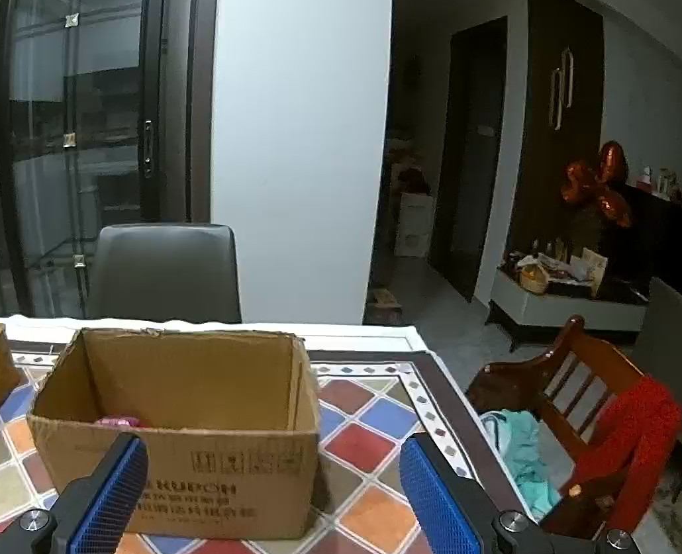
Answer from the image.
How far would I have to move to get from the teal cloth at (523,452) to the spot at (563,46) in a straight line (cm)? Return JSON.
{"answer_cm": 247.1}
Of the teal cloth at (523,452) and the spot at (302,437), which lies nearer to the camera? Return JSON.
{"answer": "spot at (302,437)"}
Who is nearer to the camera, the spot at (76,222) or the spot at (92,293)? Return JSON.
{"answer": "spot at (92,293)"}
